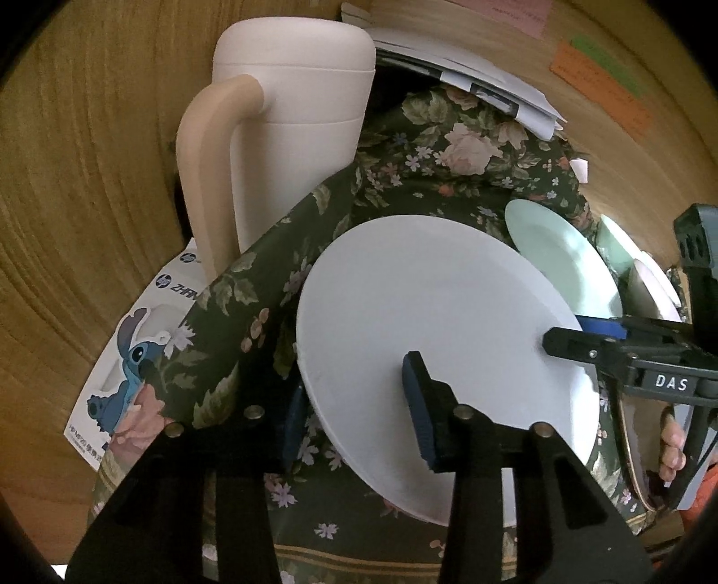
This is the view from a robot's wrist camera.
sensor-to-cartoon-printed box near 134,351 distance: 9.5cm
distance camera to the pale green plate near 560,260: 24.3cm
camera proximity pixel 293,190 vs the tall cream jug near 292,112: the tall cream jug near 292,112
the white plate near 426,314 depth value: 15.2cm
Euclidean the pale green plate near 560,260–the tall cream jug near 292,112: 29.2cm
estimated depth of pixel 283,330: 12.8cm
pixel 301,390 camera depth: 9.4cm
